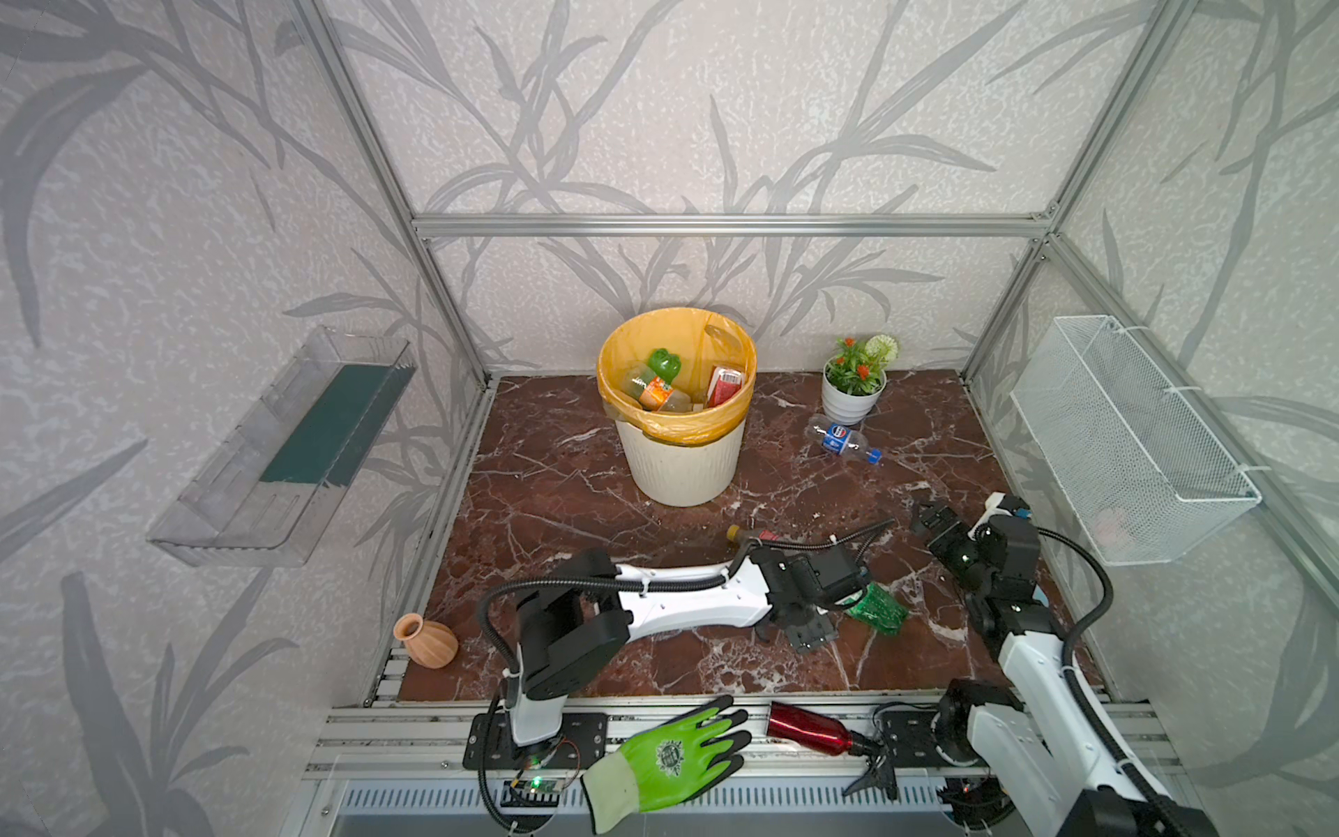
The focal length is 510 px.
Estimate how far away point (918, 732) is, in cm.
75.3
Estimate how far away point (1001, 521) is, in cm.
66.6
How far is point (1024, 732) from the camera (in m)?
0.598
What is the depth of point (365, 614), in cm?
86.5
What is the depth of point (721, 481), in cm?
103.2
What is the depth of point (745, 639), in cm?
84.6
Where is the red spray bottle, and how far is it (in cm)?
(790, 723), 72.8 cm
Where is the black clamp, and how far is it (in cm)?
(880, 773), 71.0 cm
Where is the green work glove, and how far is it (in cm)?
(692, 748), 73.1 cm
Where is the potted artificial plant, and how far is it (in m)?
(854, 379), 1.036 m
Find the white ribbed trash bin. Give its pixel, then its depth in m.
(667, 473), 0.904 m
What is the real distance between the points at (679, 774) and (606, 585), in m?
0.405
